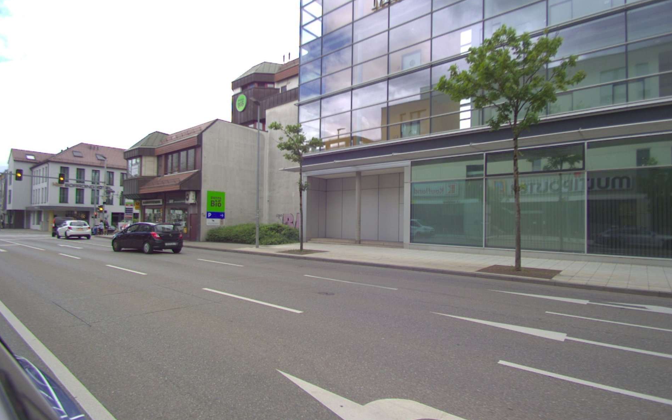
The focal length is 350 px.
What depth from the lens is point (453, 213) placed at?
53.9 ft

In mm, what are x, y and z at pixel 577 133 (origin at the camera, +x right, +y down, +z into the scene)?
(8726, -2679, 12984)

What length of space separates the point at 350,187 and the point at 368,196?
155 cm

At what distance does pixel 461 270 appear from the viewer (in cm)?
1066

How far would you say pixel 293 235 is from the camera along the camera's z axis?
22871mm

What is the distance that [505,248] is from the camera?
14.8 meters

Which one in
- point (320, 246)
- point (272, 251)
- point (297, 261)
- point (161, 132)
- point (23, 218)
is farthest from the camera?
point (23, 218)

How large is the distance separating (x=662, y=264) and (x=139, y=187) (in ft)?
107

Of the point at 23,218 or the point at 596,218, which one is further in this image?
the point at 23,218

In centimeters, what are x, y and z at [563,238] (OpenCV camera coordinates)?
(865, 105, 1365)

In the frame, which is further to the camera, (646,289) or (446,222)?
(446,222)

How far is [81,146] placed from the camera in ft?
197

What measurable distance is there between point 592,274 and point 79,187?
220 ft

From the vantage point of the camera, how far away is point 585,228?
42.8ft

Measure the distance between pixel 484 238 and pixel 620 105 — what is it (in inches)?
257

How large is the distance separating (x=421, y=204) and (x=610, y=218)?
7.33 meters

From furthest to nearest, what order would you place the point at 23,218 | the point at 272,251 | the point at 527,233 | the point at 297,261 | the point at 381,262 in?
the point at 23,218
the point at 272,251
the point at 527,233
the point at 297,261
the point at 381,262

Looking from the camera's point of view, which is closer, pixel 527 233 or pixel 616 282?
pixel 616 282

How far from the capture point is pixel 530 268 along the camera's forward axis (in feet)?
34.4

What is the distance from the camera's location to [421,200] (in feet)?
57.2

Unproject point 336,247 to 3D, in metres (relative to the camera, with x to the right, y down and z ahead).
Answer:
(0.04, 1.81, 17.71)

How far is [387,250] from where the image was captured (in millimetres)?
15961

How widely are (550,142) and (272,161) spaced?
2093cm
